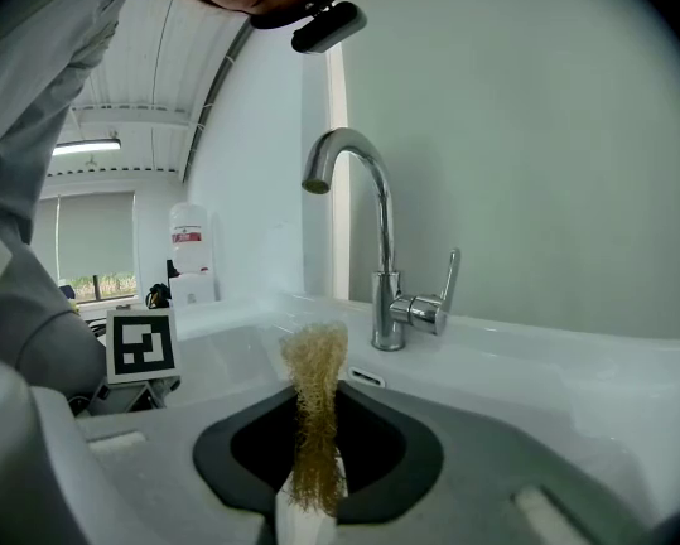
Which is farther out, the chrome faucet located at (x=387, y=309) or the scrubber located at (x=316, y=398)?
chrome faucet
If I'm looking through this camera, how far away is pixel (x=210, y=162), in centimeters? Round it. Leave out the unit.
127
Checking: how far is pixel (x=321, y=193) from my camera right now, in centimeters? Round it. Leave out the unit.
15
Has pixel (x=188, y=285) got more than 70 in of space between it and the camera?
no
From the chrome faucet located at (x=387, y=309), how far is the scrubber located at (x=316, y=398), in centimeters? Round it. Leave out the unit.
18
